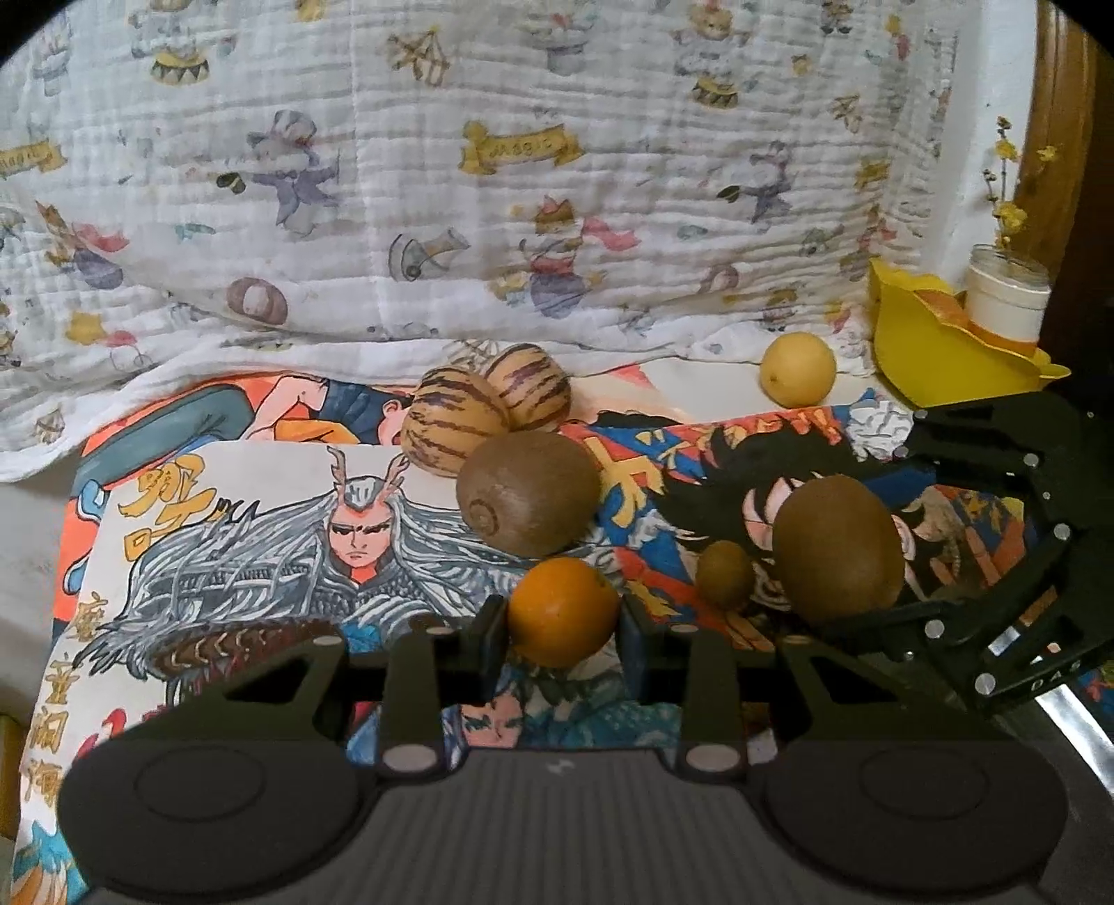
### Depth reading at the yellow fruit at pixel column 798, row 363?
326 millimeters

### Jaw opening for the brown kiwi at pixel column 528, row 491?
61 millimeters

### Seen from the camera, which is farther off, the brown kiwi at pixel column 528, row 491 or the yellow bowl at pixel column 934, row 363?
The yellow bowl

